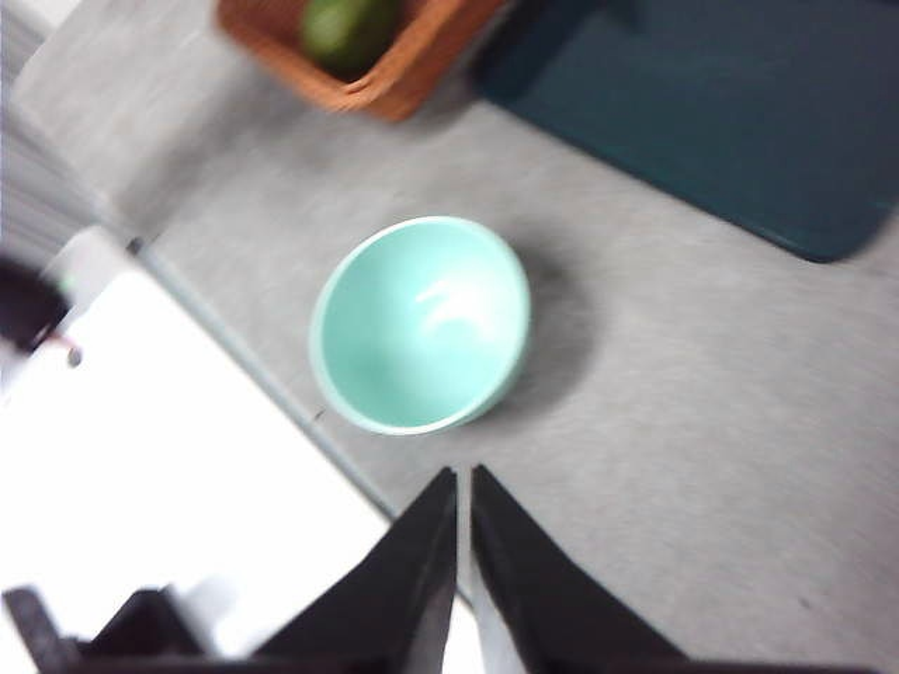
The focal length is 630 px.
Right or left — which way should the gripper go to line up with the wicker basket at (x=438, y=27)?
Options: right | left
left
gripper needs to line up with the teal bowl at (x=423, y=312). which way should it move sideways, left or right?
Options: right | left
left
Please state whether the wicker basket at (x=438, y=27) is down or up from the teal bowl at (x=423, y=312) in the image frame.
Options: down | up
up
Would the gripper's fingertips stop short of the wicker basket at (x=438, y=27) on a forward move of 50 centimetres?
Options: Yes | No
No
